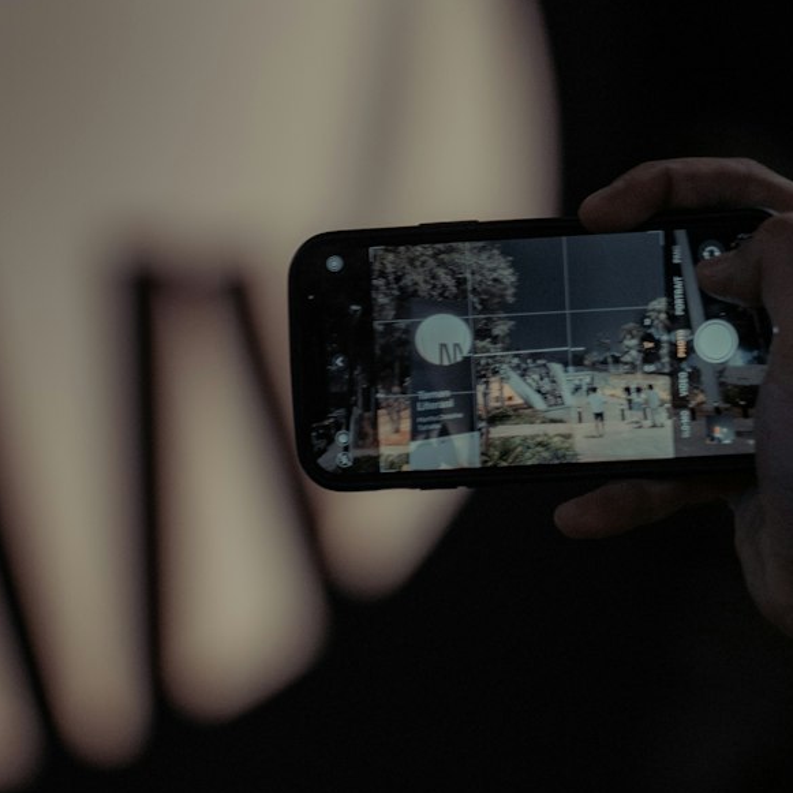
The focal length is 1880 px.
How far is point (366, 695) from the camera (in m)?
0.783
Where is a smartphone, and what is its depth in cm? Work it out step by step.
Position in the image: (520, 351)
Edge pixels: (292, 361), (767, 347)
Apparent size = sqrt((767 - 292)**2 + (361 - 347)**2) = 475 px
Actual size ~ 15.0 cm
Depth = focal length * actual size / apparent size = 1880 * 15.0 / 475 = 59.4 cm
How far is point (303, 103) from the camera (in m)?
0.763
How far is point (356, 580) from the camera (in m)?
0.783
